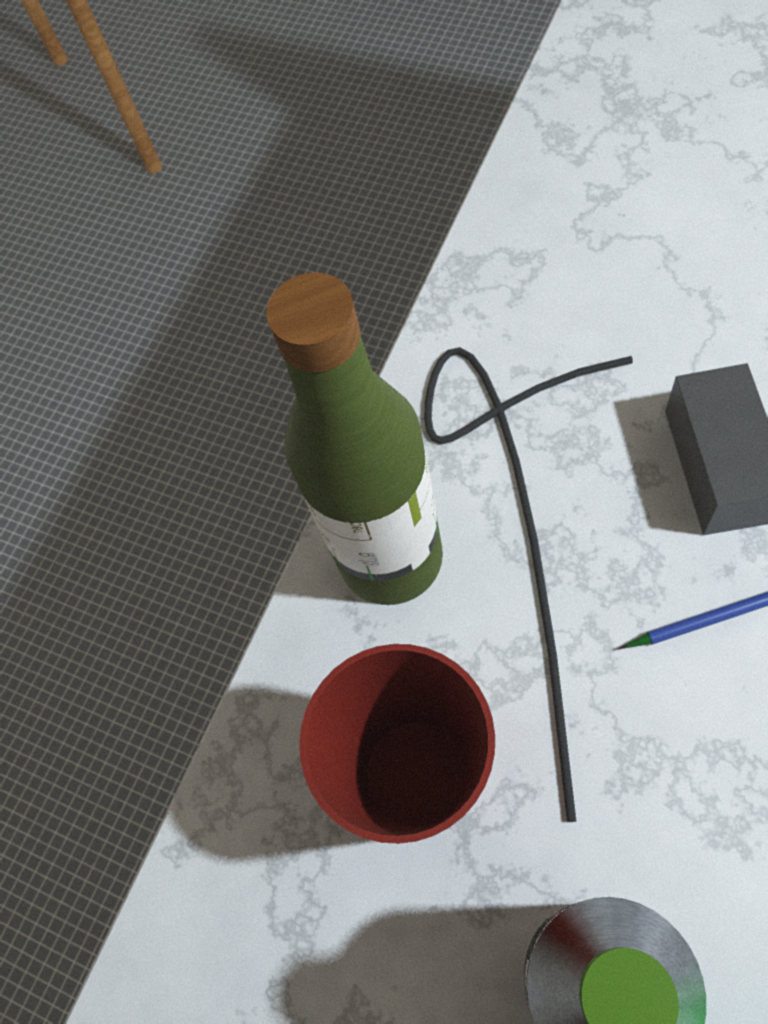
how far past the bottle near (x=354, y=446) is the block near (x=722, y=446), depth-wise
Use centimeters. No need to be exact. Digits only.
12
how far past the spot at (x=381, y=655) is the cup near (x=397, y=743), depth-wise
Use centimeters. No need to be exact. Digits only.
7
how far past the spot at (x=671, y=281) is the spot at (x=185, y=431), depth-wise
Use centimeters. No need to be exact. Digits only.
86
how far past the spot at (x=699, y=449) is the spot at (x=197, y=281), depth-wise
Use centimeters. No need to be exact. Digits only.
107
